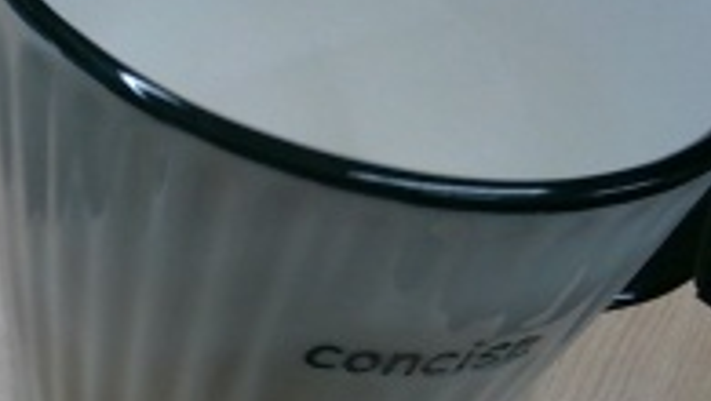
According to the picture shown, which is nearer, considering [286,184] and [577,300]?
[286,184]

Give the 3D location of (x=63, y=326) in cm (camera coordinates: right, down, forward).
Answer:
(-3.4, 1.5, 8.9)

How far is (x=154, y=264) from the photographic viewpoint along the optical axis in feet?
0.24

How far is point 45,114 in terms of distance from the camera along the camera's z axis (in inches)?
2.69

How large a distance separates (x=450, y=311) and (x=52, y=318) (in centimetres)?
4.7

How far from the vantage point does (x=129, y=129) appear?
63mm

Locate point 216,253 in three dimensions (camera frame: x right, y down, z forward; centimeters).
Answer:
(-1.2, 0.5, 6.9)

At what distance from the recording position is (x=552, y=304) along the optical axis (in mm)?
79

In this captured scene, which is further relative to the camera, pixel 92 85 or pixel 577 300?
pixel 577 300

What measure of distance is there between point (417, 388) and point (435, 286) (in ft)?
0.06

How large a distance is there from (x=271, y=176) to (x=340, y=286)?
0.046ft

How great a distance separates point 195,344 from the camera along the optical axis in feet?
0.26

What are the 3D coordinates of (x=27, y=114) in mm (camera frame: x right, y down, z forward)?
(-31, -8, 70)

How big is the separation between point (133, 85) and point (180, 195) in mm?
11

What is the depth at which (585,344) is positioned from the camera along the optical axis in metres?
0.18

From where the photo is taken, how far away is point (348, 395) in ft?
0.28

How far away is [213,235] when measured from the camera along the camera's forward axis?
68 millimetres

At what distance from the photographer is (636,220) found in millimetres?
73
